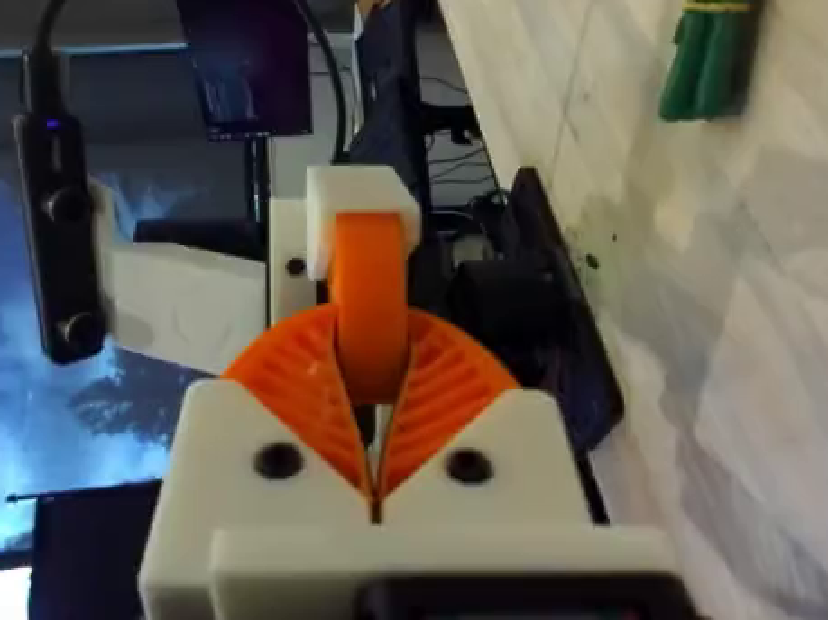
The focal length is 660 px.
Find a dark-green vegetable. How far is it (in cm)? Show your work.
Position in the image: (711, 44)
Endpoints: (674, 38), (753, 53)
Size in the image = √((753 − 674)² + (53 − 38)²) = 80 px
Physical size ≈ 3.1 cm
Depth = focal length × physical size / size in the image = 660 × 3.1 / 80 = 25.6 cm
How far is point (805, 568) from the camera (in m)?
0.253
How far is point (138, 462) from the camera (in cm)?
228.3
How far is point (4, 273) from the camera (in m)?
2.473
